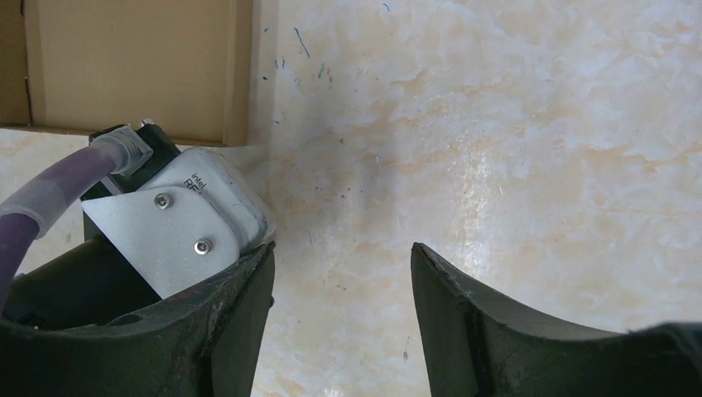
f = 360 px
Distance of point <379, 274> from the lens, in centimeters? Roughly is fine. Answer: 29 cm
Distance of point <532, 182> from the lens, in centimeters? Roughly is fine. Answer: 26 cm
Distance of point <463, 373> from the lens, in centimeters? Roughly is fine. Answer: 8 cm
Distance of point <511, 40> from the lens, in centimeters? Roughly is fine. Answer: 25 cm
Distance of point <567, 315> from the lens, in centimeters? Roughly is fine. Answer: 27 cm
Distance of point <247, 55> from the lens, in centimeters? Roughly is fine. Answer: 27 cm
